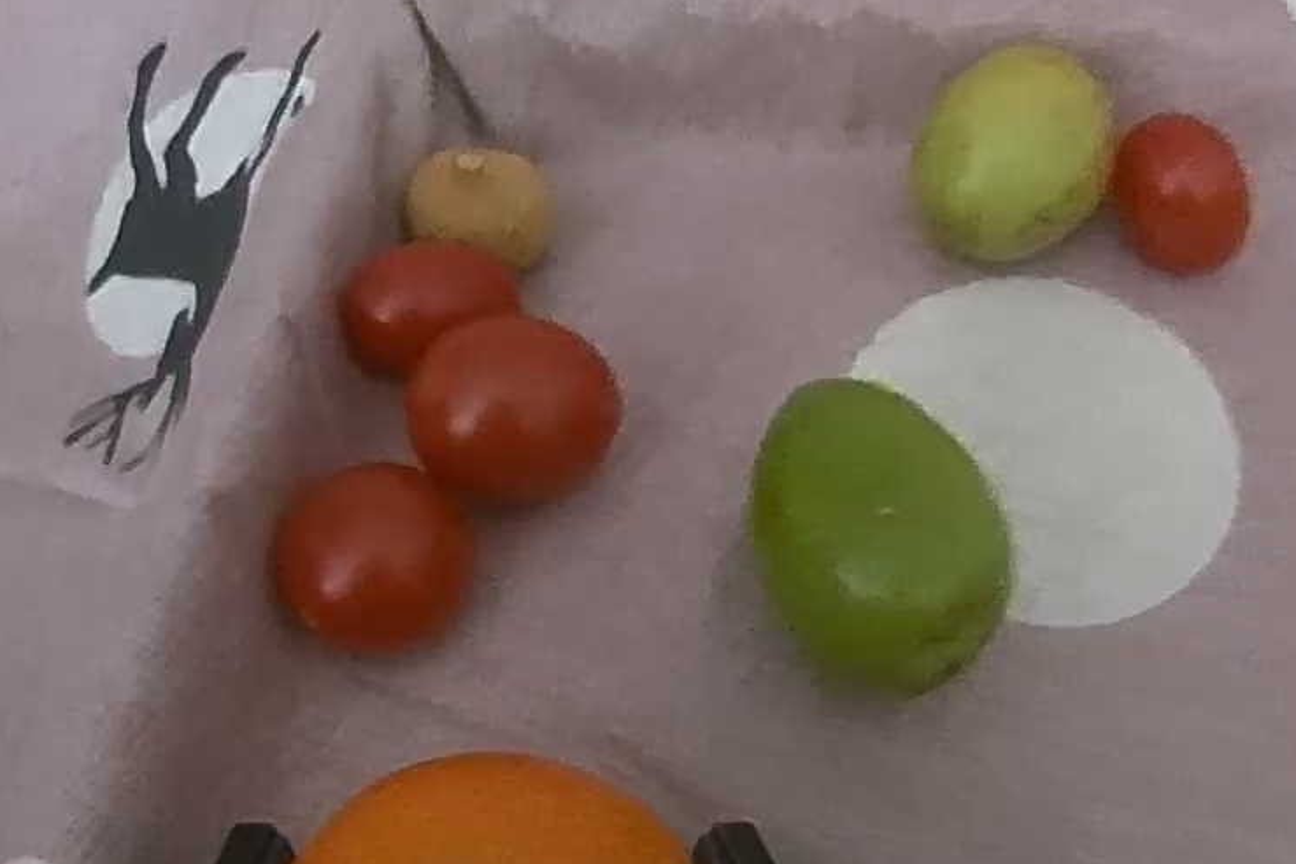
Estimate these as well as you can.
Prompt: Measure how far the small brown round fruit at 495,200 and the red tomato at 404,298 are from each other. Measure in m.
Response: 0.029 m

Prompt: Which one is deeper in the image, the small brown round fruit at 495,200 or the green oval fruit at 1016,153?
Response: The small brown round fruit

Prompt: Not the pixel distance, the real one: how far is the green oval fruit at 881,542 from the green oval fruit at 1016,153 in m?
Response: 0.082 m

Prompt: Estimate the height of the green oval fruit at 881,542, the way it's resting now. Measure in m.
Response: 0.027 m

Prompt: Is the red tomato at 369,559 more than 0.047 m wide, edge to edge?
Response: No

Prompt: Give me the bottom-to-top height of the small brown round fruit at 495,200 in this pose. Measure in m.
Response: 0.021 m

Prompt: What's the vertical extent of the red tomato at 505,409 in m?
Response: 0.025 m

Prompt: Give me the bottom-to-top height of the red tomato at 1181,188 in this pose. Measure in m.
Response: 0.022 m

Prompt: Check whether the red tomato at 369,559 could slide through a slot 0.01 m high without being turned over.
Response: No

